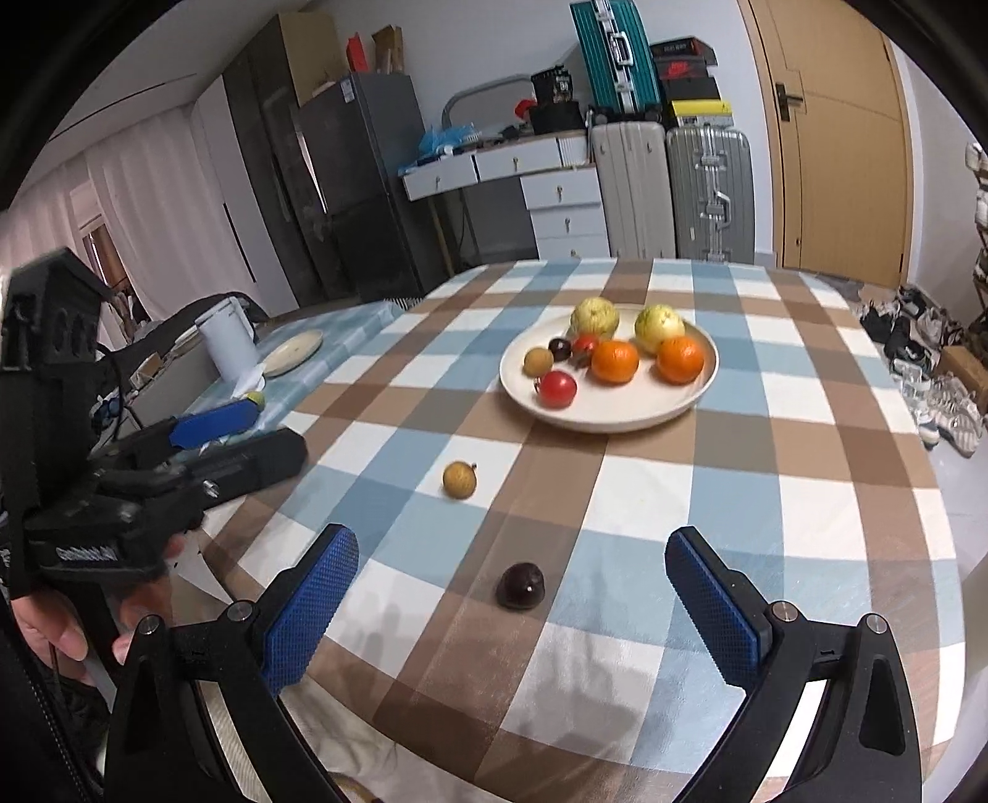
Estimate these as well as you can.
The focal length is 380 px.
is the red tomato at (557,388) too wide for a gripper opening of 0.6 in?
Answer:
yes
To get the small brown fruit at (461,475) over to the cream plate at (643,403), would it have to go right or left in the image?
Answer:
right
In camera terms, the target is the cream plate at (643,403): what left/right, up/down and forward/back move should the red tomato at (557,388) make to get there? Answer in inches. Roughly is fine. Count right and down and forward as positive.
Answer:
+3, +0, +0
